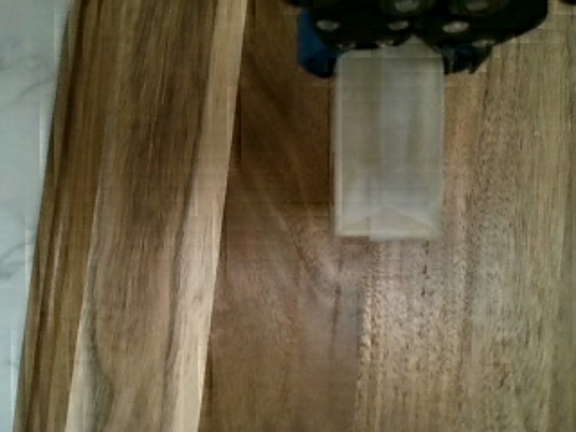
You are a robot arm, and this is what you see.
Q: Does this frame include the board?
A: Yes
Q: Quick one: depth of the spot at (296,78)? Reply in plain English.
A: The distance from the camera to the spot at (296,78) is 27.2 cm.
